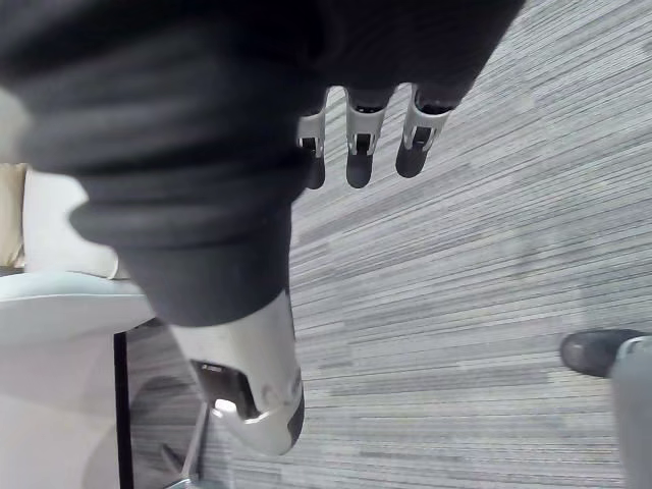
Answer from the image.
Would you say pixel column 120, row 170 lies more than 9 cm from where the camera is?
[A] Yes
[B] No
Answer: B
What's the z-distance of pixel column 457, row 315 from the camera?
[A] 121.3 cm
[B] 83.2 cm
[C] 176.8 cm
[D] 57.1 cm
Answer: D
How far away from the viewer does pixel column 562, row 77 sit?
[A] 31.0 cm
[B] 51.7 cm
Answer: B
What is the distance between the camera and pixel column 611, row 145?
[A] 99.9 cm
[B] 450.5 cm
[C] 47.0 cm
[D] 212.1 cm
Answer: C
For this photo, is pixel column 323, row 460 or pixel column 595, row 297 closer to the camera?
[A] pixel column 323, row 460
[B] pixel column 595, row 297
Answer: B
depth from camera for pixel column 368, row 295
[A] 68.4 cm
[B] 109.9 cm
Answer: A
Quick check: how far is pixel column 323, row 460 from pixel column 457, row 315?
[A] 45.8 cm
[B] 428.4 cm
[C] 203.4 cm
[D] 96.5 cm
Answer: A
